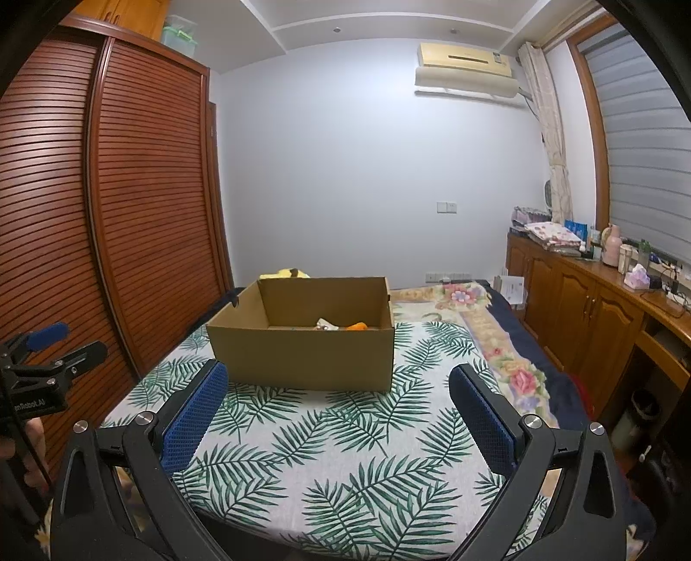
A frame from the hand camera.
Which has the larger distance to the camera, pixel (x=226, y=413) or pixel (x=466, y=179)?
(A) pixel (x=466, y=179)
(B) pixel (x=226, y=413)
A
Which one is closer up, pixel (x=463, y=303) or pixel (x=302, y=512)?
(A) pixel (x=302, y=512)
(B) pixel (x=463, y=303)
A
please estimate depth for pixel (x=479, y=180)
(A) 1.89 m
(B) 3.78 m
A
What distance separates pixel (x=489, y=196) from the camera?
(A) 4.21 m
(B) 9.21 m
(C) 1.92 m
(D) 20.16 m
C
